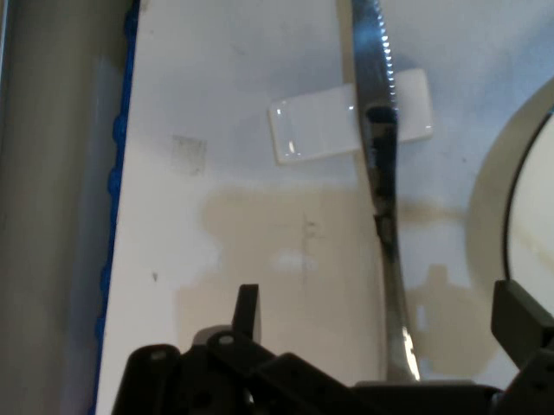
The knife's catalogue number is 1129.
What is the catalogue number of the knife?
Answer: The knife's catalogue number is 1129.
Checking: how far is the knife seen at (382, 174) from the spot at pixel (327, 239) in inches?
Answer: A string stretched from the knife seen at (382, 174) to the spot at pixel (327, 239) would measure 1.7in.
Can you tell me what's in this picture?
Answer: A shiny metal table knife rests across a small white block on a pale surface, with the edge of a round white object at the right and black gripper parts at the bottom.
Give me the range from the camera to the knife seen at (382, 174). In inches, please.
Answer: The z-distance from the camera to the knife seen at (382, 174) is 9.9in.
